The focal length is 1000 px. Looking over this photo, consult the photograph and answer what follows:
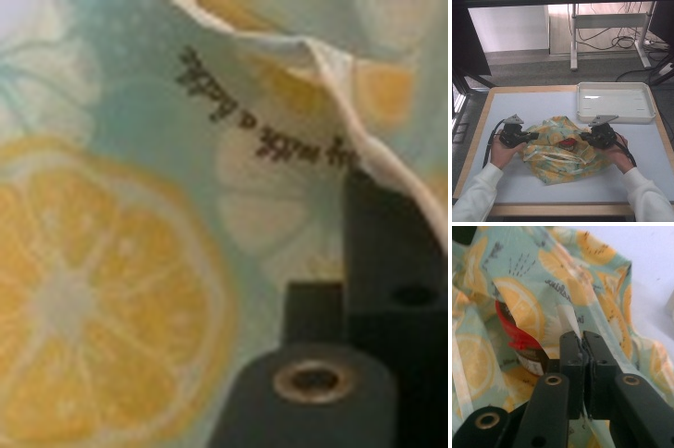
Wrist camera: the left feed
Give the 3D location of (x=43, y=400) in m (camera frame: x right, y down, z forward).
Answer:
(-0.025, 0.026, 0.148)

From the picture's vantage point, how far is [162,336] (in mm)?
158

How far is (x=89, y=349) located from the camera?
155mm

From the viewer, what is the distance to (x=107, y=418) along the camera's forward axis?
149 millimetres

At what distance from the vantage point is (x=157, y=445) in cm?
14.7

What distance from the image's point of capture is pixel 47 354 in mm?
152

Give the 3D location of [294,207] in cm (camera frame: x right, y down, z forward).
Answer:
(1.2, -0.3, 16.2)

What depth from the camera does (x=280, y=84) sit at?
0.160 m

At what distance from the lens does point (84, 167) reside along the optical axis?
0.165m

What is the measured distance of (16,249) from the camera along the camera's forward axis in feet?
0.525

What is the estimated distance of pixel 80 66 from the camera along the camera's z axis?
0.168 metres

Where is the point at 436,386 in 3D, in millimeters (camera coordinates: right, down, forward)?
(18, 14, 84)
